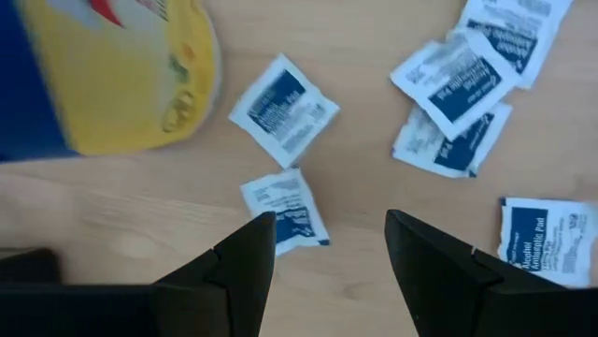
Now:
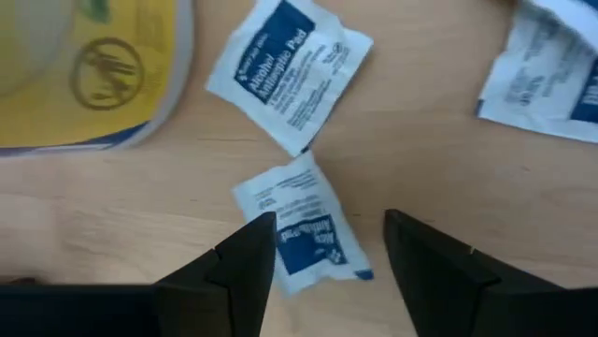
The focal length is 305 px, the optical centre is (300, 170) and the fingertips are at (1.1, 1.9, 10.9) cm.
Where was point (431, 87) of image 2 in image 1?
[368, 137]
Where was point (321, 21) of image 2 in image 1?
[309, 89]
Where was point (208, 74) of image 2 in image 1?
[231, 109]
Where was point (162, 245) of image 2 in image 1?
[176, 223]
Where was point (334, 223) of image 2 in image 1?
[309, 211]
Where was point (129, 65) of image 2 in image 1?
[189, 106]
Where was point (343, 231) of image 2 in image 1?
[314, 216]
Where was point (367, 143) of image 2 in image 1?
[331, 164]
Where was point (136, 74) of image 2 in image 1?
[191, 110]
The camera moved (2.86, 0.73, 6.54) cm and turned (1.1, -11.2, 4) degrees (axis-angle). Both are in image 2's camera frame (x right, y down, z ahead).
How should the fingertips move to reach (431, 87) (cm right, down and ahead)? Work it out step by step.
Same point in image 1: (368, 137)
Lens distortion: small
Corrected for the turn = (368, 137) rotated by (-1.1, 11.2, -4) degrees = (432, 134)
Disparity in y = 134 - 87 = 47 px
Pixels from centre = 134 - 170 = -36 px
Depth = (focal length * move down - pixels from centre * move ahead) / disparity = (305 * 0.73 - (-36) * 6.54) / 47 = (222.65 - (-235.44)) / 47 = 458.09 / 47 = 9.7 cm
Right of the camera = (x - centre x) * depth / focal length = (431 - 300) * 9.7 / 305 = 4.2 cm
Down from the camera = (y - centre y) * depth / focal length = (87 - 170) * 9.7 / 305 = -2.6 cm
From the fingertips = (right, down, depth) - fingertips = (4.2, -2.6, 9.7) - (1.1, 1.9, 10.9) = (3.1, -4.5, -1.2) cm
If I closed now, would that point be between the fingertips? no
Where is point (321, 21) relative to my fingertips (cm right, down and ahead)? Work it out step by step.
Same point in image 1: (309, 89)
Lens distortion: small
Corrected for the turn = (309, 89) rotated by (-1.1, 11.2, -4) degrees = (364, 91)
Disparity in y = 91 - 21 = 70 px
Pixels from centre = 91 - 170 = -79 px
Depth = (focal length * move down - pixels from centre * move ahead) / disparity = (305 * 0.73 - (-79) * 6.54) / 70 = (222.65 - (-516.66)) / 70 = 739.31 / 70 = 10.6 cm
Right of the camera = (x - centre x) * depth / focal length = (321 - 300) * 10.6 / 305 = 0.7 cm
Down from the camera = (y - centre y) * depth / focal length = (21 - 170) * 10.6 / 305 = -5.2 cm
From the fingertips = (right, down, depth) - fingertips = (0.7, -5.2, 10.6) - (1.1, 1.9, 10.9) = (-0.4, -7.1, -0.3) cm
If I closed now, would that point be between the fingertips? no
